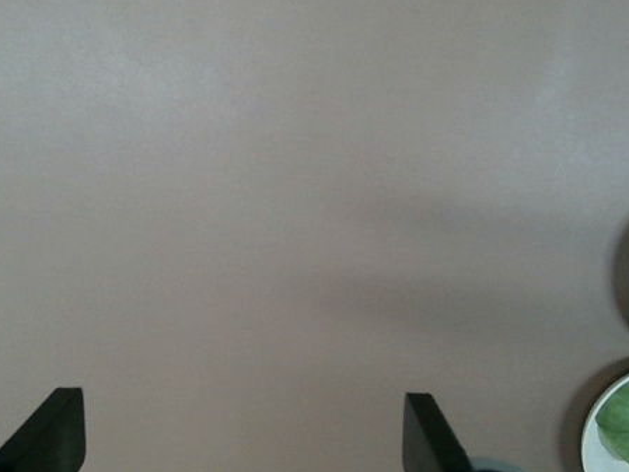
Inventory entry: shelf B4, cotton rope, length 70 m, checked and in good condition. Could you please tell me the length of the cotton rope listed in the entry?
The cotton rope is listed as 70 m long.
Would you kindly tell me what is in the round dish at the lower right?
Something that looks like a green leaf is in the dish.
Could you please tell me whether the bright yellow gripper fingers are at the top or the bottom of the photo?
They are at the bottom, but they are black rather than bright yellow.
What's the depth of the point seen at column 612, row 468 in this frame? Answer in cm.
64.9
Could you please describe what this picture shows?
It shows a mostly empty, plain greyish-beige surface, with two dark gripper fingers at the bottom edge and part of a round white dish holding something green and leafy at the lower right.
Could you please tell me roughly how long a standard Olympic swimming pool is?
A standard Olympic swimming pool is 50 metres long.
